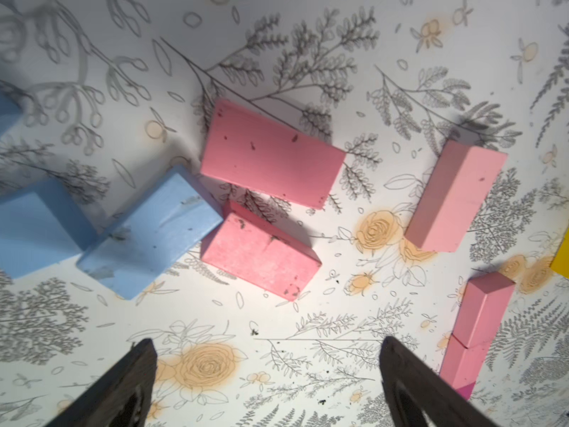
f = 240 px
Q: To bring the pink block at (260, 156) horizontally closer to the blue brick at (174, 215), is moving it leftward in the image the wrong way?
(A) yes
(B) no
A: B
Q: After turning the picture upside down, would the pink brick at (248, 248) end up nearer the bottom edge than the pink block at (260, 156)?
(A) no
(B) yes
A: A
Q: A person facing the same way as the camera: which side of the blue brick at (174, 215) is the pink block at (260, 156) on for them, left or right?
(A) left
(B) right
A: B
